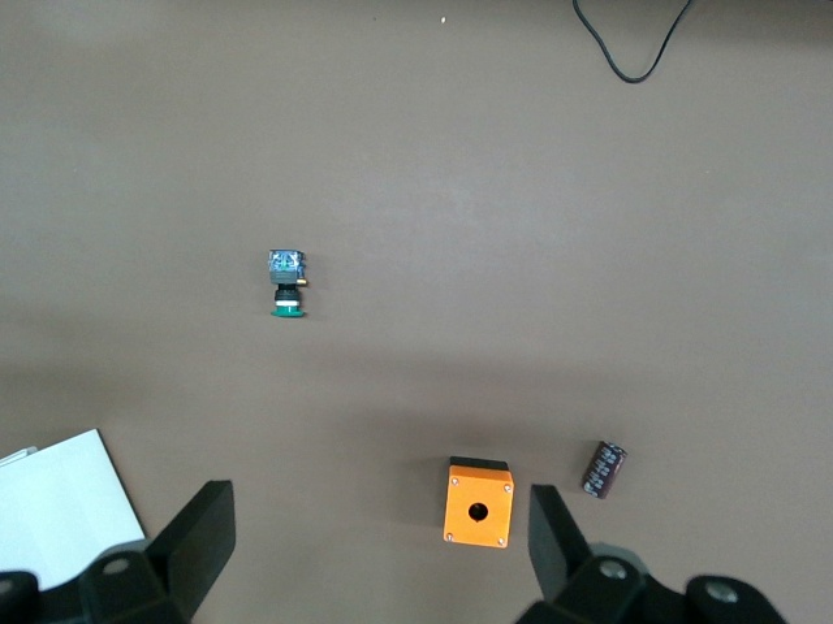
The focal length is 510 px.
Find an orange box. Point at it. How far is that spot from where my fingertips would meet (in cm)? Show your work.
Where the fingertips would meet: at (386, 497), depth ≈ 16.4 cm
Orange box: at (482, 486), depth ≈ 56.0 cm
Forward = object depth - fingertip depth = 56.0 - 16.4 = 39.6 cm
Right of the fingertips ≈ 8.0 cm
Down from the fingertips ≈ 13.3 cm
Straight-line distance = √(forward² + right² + down²) = √(39.6² + 8.0² + 13.3²) = 42.5 cm
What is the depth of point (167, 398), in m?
0.642
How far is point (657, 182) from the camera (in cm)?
57.9
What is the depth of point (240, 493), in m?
0.645
